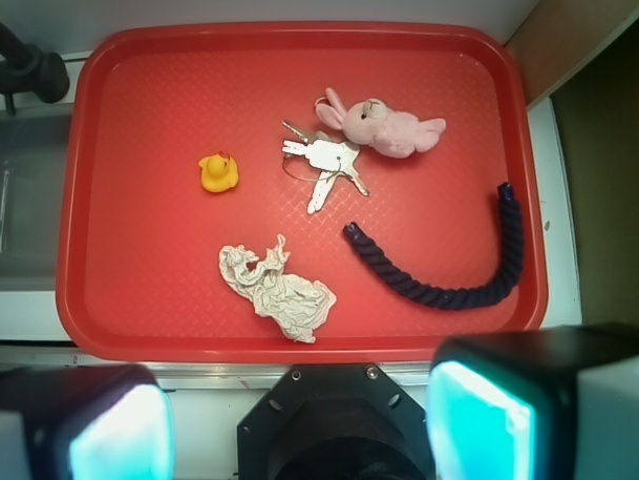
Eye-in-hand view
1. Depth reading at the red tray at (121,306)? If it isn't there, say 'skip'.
27.4 cm
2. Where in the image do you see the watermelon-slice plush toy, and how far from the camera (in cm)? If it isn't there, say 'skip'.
skip
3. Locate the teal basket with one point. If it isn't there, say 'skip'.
skip
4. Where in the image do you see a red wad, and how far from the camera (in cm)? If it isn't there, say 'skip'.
skip
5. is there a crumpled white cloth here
yes
